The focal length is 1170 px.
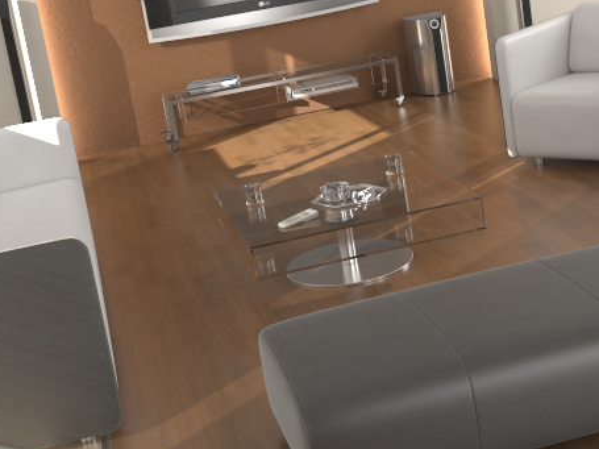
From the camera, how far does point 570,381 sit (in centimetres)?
294

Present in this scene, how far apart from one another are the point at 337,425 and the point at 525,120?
10.4ft

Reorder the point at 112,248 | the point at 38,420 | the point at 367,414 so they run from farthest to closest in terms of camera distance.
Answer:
the point at 112,248 > the point at 38,420 > the point at 367,414

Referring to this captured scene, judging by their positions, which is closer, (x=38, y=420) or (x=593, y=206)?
(x=38, y=420)

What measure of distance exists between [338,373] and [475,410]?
0.35 metres

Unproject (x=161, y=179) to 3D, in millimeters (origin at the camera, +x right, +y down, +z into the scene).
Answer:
(-805, -263, 6827)

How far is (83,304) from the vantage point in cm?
342

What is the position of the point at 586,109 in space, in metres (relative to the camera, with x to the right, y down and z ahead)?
(1.34, -0.54, 5.41)

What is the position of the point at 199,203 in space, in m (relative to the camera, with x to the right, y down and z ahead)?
(-0.52, -0.11, 6.16)

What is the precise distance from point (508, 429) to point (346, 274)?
1789 millimetres

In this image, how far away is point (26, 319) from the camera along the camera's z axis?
339cm

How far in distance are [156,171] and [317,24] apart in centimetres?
172

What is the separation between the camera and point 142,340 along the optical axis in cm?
436

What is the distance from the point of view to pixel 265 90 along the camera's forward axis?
8.01 metres

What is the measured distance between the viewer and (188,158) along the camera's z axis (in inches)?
286

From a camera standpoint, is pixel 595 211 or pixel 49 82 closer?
pixel 595 211

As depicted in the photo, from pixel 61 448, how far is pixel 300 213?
133 cm

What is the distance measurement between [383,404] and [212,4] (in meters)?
5.25

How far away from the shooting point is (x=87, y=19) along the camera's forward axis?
7.64 meters

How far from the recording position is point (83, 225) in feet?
15.2

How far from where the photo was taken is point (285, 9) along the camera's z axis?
25.7ft

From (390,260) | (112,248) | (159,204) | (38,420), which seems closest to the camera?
(38,420)

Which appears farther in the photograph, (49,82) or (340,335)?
(49,82)
